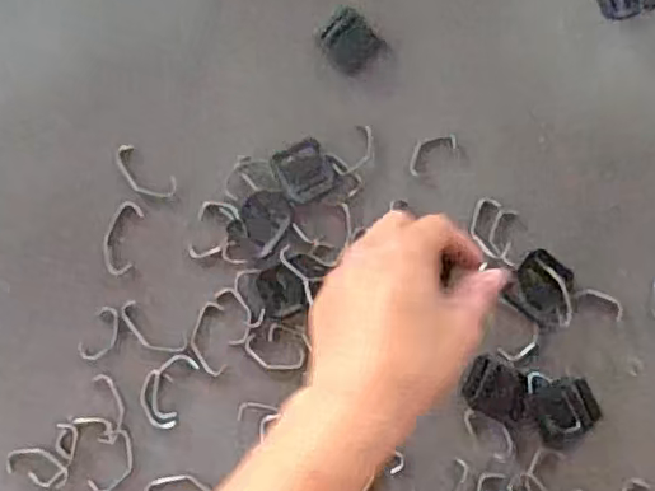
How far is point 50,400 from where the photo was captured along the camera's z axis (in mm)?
437

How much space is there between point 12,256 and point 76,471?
13.2 cm

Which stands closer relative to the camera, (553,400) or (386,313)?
(386,313)

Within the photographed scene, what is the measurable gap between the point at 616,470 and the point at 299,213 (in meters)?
0.22

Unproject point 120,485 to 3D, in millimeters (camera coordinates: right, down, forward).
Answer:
(-116, 134, 426)

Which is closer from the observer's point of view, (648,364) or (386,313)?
(386,313)

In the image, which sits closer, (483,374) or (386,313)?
(386,313)

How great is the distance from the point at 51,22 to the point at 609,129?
350 millimetres

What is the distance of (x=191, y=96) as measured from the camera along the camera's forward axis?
17.96 inches

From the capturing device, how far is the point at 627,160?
427 millimetres

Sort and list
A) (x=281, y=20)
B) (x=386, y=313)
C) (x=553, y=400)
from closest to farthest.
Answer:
(x=386, y=313) < (x=553, y=400) < (x=281, y=20)

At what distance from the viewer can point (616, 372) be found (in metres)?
0.41

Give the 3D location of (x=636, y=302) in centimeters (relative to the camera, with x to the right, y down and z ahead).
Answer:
(16.8, 3.1, 41.5)

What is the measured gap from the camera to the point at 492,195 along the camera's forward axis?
42.9 centimetres

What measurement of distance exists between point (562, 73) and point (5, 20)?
34.9 centimetres

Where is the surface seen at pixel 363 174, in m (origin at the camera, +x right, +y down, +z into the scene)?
(0.020, -0.040, 0.436)

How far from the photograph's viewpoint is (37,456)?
0.43 metres

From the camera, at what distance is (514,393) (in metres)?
0.41

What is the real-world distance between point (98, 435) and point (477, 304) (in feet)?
0.75

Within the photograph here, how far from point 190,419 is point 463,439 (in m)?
0.15

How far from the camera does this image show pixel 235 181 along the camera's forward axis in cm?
44.4

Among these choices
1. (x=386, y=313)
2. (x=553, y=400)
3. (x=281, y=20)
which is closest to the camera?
(x=386, y=313)

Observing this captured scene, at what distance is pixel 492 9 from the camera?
1.455 feet
